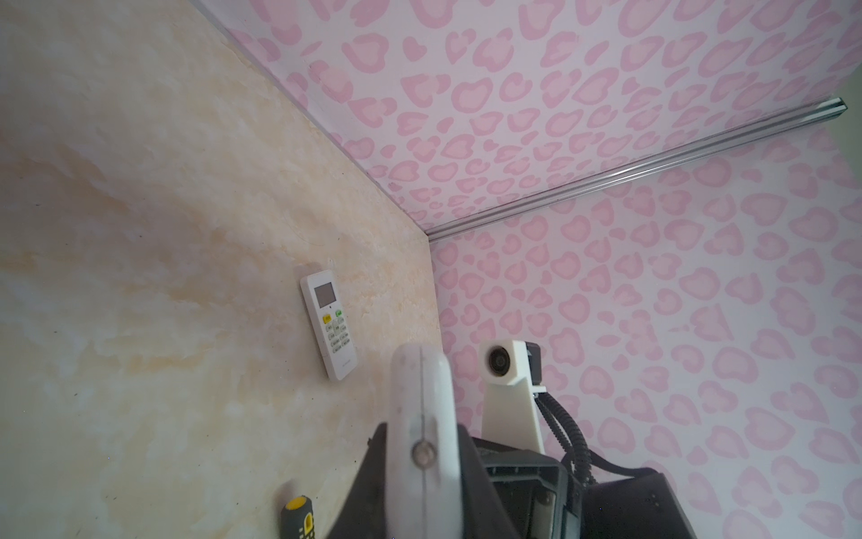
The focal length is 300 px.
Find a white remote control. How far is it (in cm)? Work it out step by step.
Position in the image: (318, 287)
Opposite edges: (314, 274), (346, 375)
Size in pixels = √((346 − 314)² + (375 − 274)²) = 106 px
Actual size ≈ 13.0 cm
Depth = focal length × actual size / size in pixels = 300 × 13.0 / 106 = 36.8 cm
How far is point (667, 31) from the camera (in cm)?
47.9
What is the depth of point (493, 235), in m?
0.908
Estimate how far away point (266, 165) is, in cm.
37.1
